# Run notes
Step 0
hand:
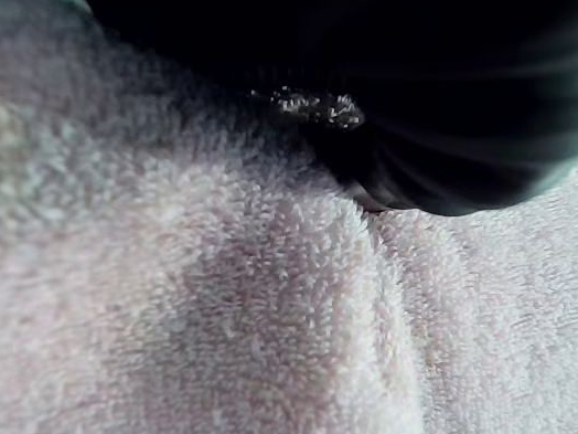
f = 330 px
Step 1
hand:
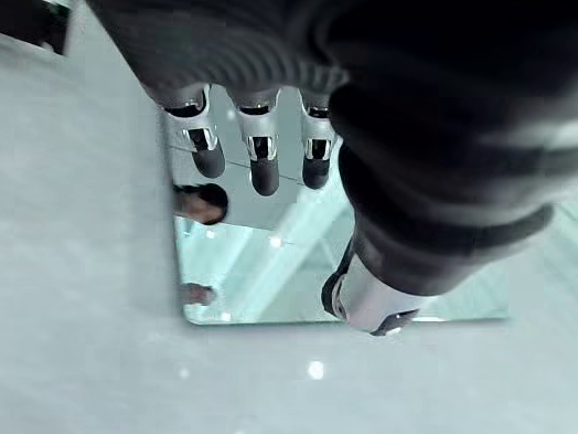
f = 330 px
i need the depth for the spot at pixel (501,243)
approximately 7.2 centimetres

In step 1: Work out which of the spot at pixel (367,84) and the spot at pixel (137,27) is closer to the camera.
the spot at pixel (367,84)

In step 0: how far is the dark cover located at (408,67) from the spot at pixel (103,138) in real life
approximately 7.3 centimetres

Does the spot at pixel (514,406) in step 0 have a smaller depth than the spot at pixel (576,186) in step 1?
no

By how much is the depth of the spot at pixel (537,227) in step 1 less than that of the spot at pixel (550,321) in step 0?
3.4 centimetres

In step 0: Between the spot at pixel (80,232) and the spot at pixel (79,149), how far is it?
approximately 2.0 centimetres

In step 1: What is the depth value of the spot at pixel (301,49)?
approximately 7.2 centimetres

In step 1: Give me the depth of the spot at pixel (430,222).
approximately 7.2 centimetres

